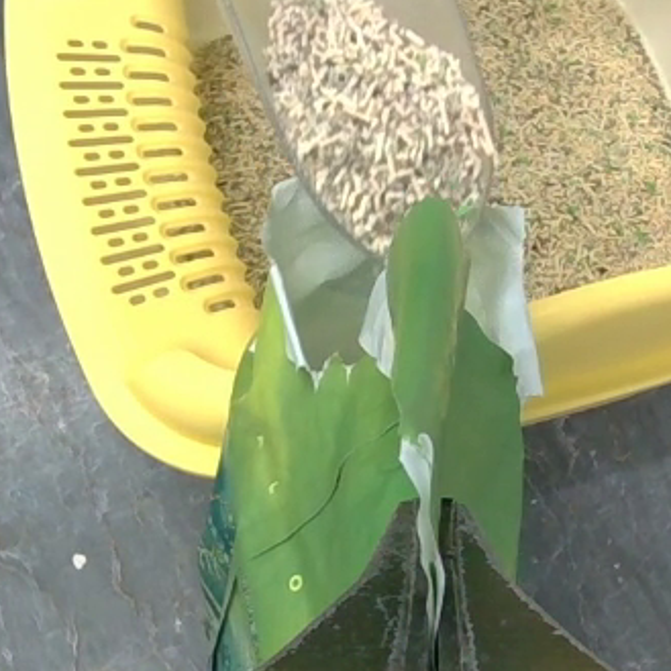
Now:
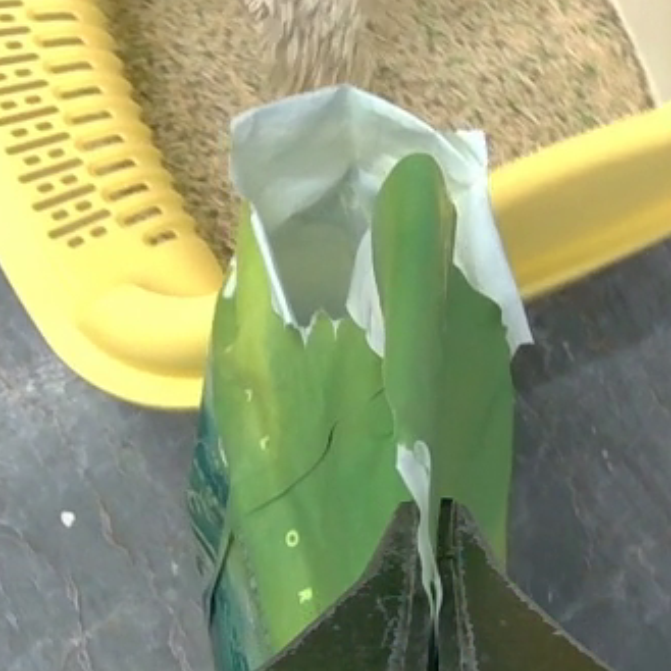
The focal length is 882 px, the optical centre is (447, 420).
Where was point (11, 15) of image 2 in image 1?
[107, 69]
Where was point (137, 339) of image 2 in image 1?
[181, 404]
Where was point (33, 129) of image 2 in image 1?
[112, 183]
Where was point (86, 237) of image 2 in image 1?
[148, 296]
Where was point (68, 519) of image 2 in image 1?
[79, 561]
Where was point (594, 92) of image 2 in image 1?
[651, 210]
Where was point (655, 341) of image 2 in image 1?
out of view
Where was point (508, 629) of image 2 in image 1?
on the gripper
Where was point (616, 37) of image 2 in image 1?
out of view
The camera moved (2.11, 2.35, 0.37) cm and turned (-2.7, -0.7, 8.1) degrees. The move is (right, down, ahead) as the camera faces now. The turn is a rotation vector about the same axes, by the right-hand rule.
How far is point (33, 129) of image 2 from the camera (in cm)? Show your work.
Match in image 1: (112, 183)
Lens distortion: small
Without the rotation = (112, 183) rotated by (2.7, 0.7, -8.1) degrees = (87, 189)
Parallax in y = 189 - 129 = 60 px
Pixels from centre = 189 - 420 = -231 px
Depth = (focal length * move down - pixels from centre * move ahead) / parallax = (882 * 2.35 - (-231) * 0.37) / 60 = (2072.7 - (-85.47)) / 60 = 2158.17 / 60 = 36.0 cm
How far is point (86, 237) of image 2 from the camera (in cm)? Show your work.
Match in image 1: (148, 296)
Lens distortion: small
Without the rotation = (148, 296) rotated by (2.7, 0.7, -8.1) degrees = (141, 297)
Parallax in y = 297 - 237 = 60 px
Pixels from centre = 297 - 420 = -123 px
Depth = (focal length * move down - pixels from centre * move ahead) / parallax = (882 * 2.35 - (-123) * 0.37) / 60 = (2072.7 - (-45.51)) / 60 = 2118.21 / 60 = 35.3 cm
